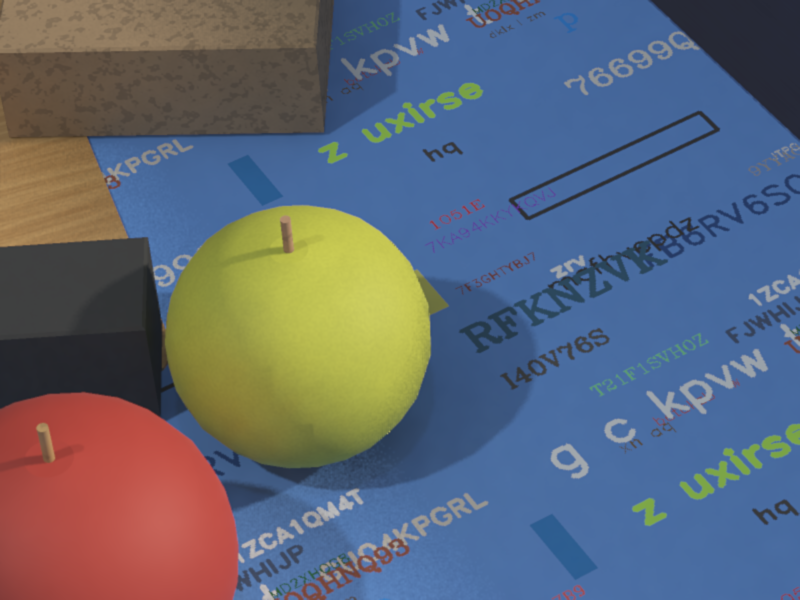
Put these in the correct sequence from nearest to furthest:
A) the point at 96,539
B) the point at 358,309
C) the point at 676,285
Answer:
the point at 96,539
the point at 358,309
the point at 676,285

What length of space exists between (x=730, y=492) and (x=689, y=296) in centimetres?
6.6

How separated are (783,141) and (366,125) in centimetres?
11.5

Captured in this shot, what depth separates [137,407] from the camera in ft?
2.049

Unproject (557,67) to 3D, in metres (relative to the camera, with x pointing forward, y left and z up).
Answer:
(0.784, -0.044, 0.066)

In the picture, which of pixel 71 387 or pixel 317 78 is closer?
pixel 71 387

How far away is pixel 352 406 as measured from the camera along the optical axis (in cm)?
65.2

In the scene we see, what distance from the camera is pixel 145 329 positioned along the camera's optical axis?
0.674 meters

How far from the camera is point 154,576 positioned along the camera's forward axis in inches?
23.42

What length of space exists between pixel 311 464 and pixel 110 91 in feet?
0.475

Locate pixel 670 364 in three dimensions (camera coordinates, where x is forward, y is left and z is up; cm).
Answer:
(70.3, -6.9, -1.6)

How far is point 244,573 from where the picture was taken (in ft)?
2.178

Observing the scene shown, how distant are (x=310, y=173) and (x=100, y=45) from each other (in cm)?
6.7

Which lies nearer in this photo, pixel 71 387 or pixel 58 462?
pixel 58 462

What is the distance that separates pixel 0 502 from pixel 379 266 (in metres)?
0.114

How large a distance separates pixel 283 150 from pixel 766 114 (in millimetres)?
134

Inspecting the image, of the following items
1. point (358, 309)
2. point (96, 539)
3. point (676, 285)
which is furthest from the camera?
point (676, 285)

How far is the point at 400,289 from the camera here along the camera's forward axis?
2.161 ft

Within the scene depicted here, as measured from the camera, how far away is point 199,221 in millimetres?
748

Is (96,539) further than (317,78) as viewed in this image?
No

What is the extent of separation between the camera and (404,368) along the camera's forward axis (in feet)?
2.159

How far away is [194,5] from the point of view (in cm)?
75.8

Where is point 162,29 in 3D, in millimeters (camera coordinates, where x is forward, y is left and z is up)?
(752, 64, 73)
